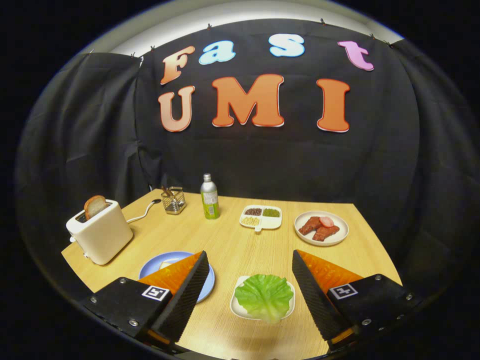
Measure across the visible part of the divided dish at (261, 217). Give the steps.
Physical span ≈ 16.6 cm
Edge pixels: (239, 218), (282, 218)
Apparent span = 282 − 239 = 43 px
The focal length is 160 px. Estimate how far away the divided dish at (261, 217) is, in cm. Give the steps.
Depth = focal length × physical span ÷ apparent span = 160 × 16.6 ÷ 43 = 61.8 cm
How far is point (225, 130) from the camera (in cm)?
81.0
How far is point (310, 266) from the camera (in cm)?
10.6
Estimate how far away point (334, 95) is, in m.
0.58
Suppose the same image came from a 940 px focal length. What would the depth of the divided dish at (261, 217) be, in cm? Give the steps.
Depth = focal length × physical span ÷ apparent span = 940 × 16.6 ÷ 43 = 362.9 cm
